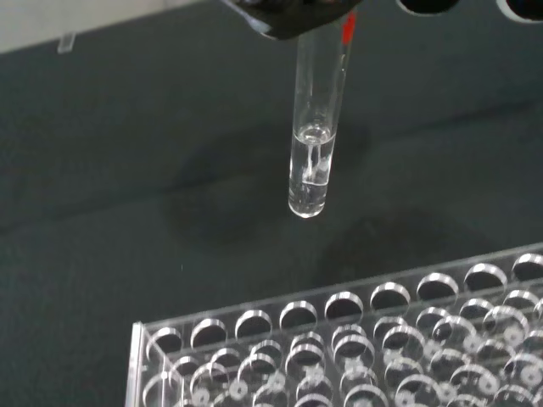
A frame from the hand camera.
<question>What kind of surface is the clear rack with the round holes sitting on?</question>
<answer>The clear rack is sitting on a dark, nearly black surface.</answer>
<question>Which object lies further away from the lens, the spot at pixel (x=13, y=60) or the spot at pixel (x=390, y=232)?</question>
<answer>The spot at pixel (x=13, y=60).</answer>
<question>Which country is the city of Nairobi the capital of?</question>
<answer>Nairobi is the capital of Kenya.</answer>
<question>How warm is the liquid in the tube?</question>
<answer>Can't tell from the photo.</answer>
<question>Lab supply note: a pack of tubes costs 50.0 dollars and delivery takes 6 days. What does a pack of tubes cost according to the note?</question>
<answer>50.0 dollars</answer>
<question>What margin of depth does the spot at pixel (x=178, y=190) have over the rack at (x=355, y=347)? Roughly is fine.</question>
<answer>13 cm.</answer>
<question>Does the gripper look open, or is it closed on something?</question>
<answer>It looks closed around the upper part of a clear glass tube.</answer>
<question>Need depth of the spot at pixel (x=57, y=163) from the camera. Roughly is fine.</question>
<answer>50 cm.</answer>
